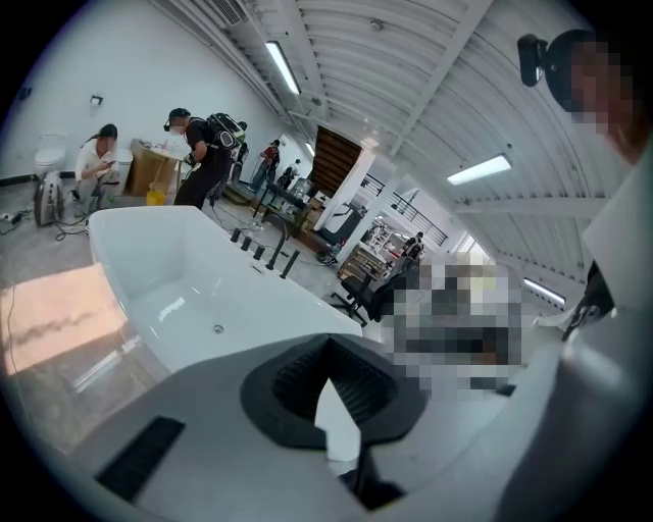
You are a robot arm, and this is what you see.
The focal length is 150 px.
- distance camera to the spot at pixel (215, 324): 0.8 metres
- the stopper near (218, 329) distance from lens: 0.8 metres
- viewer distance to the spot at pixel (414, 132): 1.7 metres
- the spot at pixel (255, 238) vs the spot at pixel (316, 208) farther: the spot at pixel (316, 208)
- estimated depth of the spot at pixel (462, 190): 2.2 metres
